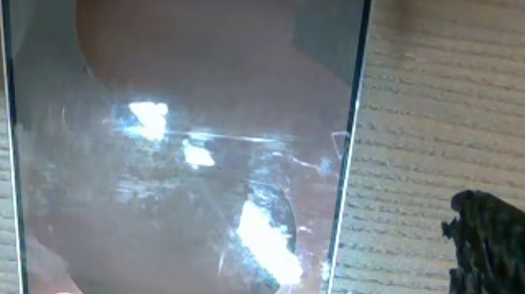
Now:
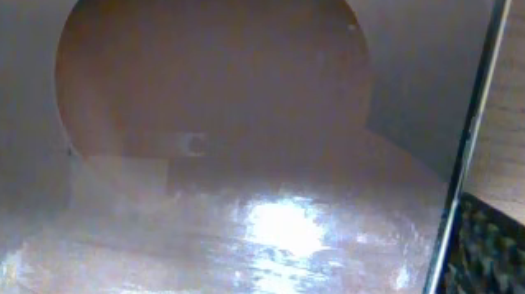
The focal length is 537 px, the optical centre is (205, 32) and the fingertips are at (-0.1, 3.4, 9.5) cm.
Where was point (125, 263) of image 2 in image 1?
[124, 159]
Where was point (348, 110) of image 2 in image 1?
[281, 37]
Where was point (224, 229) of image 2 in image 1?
[196, 128]
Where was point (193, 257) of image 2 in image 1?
[173, 151]
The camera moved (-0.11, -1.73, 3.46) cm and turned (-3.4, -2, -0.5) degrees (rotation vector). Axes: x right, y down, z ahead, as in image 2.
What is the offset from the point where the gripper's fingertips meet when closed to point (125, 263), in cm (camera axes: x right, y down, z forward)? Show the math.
Match in image 1: (124, 159)
Lens distortion: small
With the camera's turn undone = (124, 159) rotated by (3.4, 2, 0.5) degrees = (143, 125)
Disparity in y = 125 - 263 = -138 px
Pixels from centre = 125 - 32 = 93 px
Depth = (focal length * move down - pixels from centre * move ahead) / disparity = (537 * (-1.73) - 93 * 3.46) / (-138) = (-929.01 - 321.78) / (-138) = -1250.79 / (-138) = 9.1 cm
Right of the camera = (x - centre x) * depth / focal length = (125 - 205) * 9.1 / 537 = -1.4 cm
Down from the camera = (y - centre y) * depth / focal length = (263 - 32) * 9.1 / 537 = 3.9 cm
Offset = (right, down, depth) - fingertips = (-1.4, 3.9, 9.1) - (-0.1, 3.4, 9.5) = (-1.3, 0.5, -0.4) cm
Would the fingertips close on that exact spot? yes
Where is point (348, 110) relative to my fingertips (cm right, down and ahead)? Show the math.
Match in image 1: (281, 37)
Lens distortion: small
With the camera's turn undone = (281, 37) rotated by (3.4, 2, 0.5) degrees = (300, 6)
Disparity in y = 6 - 110 = -104 px
Pixels from centre = 6 - 32 = -26 px
Depth = (focal length * move down - pixels from centre * move ahead) / disparity = (537 * (-1.73) - (-26) * 3.46) / (-104) = (-929.01 - (-89.96)) / (-104) = -839.05 / (-104) = 8.1 cm
Right of the camera = (x - centre x) * depth / focal length = (348 - 205) * 8.1 / 537 = 2.2 cm
Down from the camera = (y - centre y) * depth / focal length = (110 - 32) * 8.1 / 537 = 1.2 cm
Offset = (right, down, depth) - fingertips = (2.2, 1.2, 8.1) - (-0.1, 3.4, 9.5) = (2.3, -2.2, -1.4) cm
Would the fingertips close on that exact spot? no
